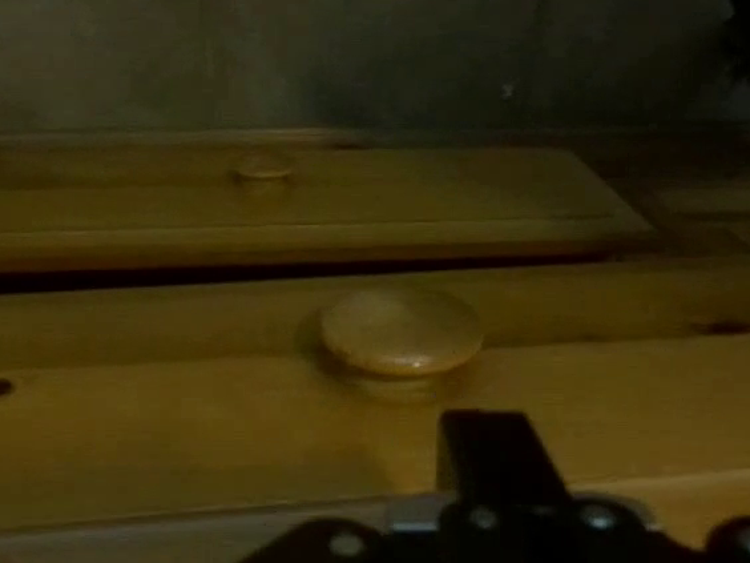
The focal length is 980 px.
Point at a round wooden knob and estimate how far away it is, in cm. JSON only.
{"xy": [399, 333], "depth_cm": 26.1}
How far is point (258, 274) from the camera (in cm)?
63.9
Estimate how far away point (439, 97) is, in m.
0.926
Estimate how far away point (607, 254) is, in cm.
67.4
